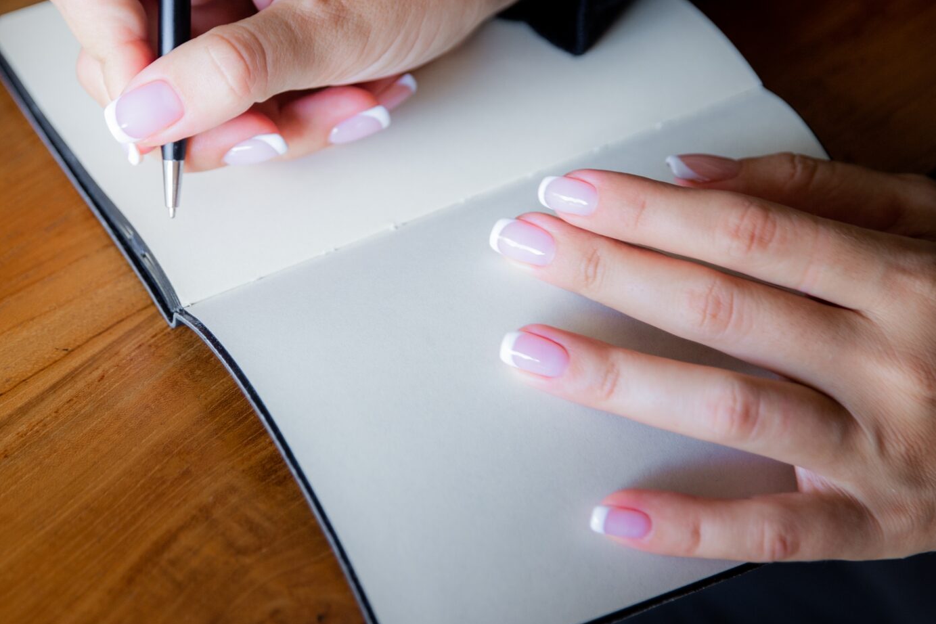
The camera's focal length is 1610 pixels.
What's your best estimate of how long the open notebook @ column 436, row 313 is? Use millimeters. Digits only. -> 196
